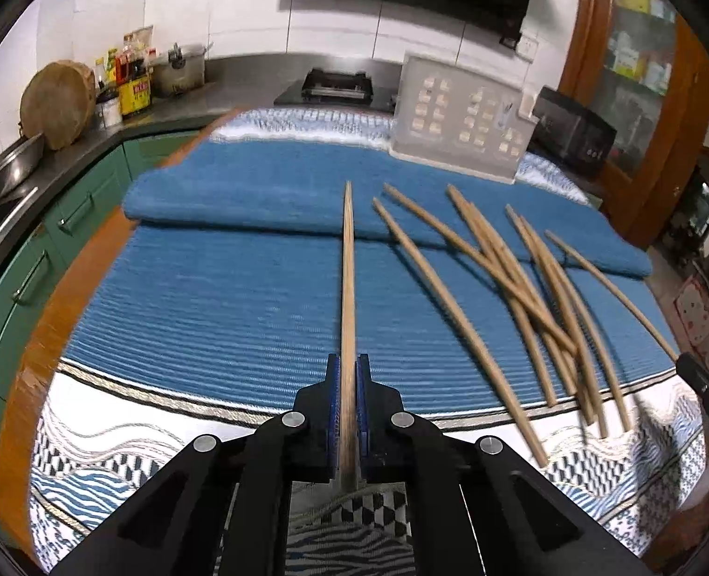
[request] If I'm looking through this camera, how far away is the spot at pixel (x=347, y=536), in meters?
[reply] Looks like 0.094 m.
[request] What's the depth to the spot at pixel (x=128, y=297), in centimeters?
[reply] I'd estimate 16.0 cm.
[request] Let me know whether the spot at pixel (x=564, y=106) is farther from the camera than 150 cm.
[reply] No
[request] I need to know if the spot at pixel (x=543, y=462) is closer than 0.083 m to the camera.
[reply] No
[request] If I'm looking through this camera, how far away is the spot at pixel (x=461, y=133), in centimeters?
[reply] The spot at pixel (x=461, y=133) sits about 30.4 cm away.
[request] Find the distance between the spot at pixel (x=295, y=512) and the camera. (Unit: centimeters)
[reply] Maybe 9.9 cm.
